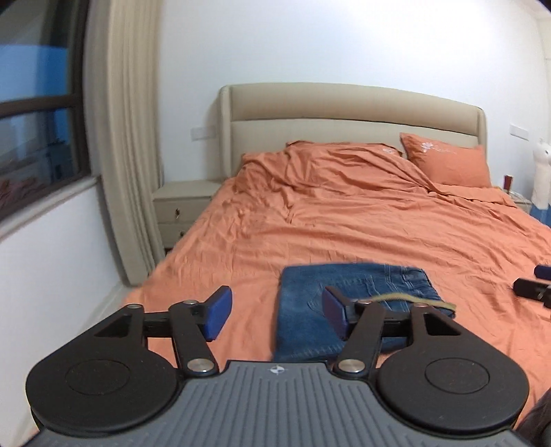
### Which one is deeper in the image, the jeans seen at 308,309 or the surface at 288,42? Answer in a sentence.
The more distant is the surface at 288,42.

### Estimate depth: the bed seen at 378,227. Tell me briefly.
Depth: 0.79 meters.

### Say the depth of the surface at 454,170. Tell me briefly.
Estimated at 1.20 meters.

### Depth reading at the surface at 389,114? Tell me briefly.
1.37 meters from the camera.

### At what distance from the camera does the surface at 247,101 appear? Tell me briefly.
Estimated at 1.42 meters.

### Which of the surface at 277,136 and the surface at 96,193 is at the front, depth-wise? Answer in a sentence.
The surface at 96,193 sits closer.

### I need to know if the surface at 312,85 is closer than 3 meters to the camera. True or false?
true

